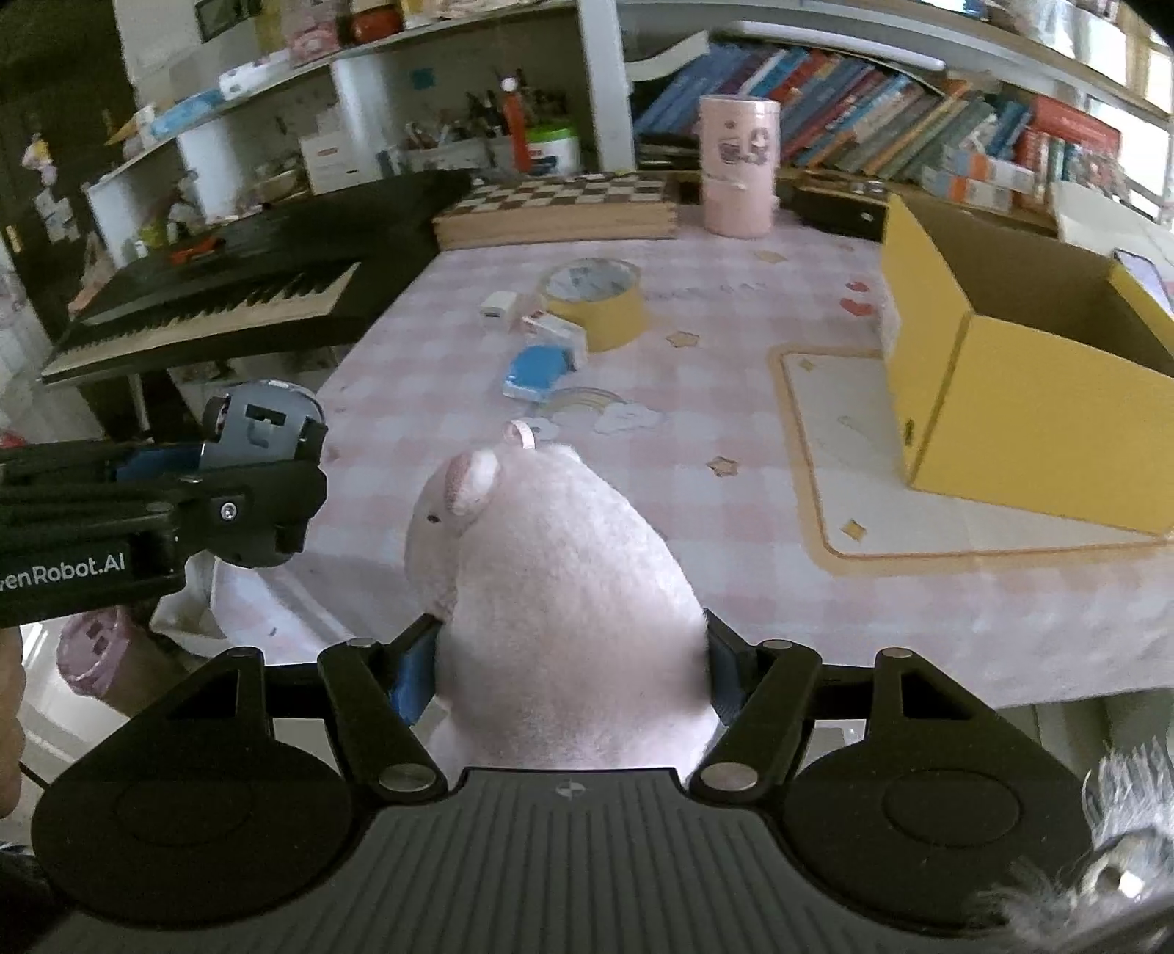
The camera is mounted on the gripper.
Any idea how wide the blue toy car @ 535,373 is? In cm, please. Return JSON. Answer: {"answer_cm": 5.0}
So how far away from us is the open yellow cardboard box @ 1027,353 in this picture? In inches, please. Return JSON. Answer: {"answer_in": 7.4}
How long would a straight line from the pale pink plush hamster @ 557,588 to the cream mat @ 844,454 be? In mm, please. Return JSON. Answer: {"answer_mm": 264}
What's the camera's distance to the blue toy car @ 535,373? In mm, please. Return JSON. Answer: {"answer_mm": 369}
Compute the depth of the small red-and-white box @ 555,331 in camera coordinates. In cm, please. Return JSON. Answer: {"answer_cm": 38.2}
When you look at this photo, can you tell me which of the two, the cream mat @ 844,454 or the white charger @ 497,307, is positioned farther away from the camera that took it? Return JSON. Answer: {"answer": "white charger"}
